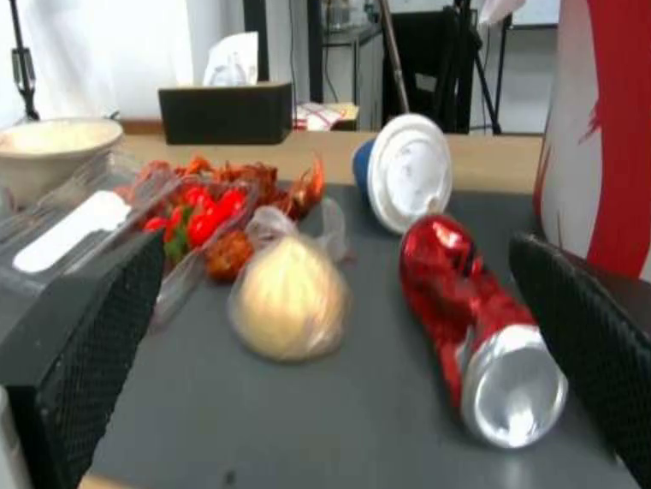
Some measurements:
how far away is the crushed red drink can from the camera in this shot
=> 0.269 metres
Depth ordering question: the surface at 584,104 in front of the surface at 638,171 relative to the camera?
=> no
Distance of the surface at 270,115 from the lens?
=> 0.741 metres
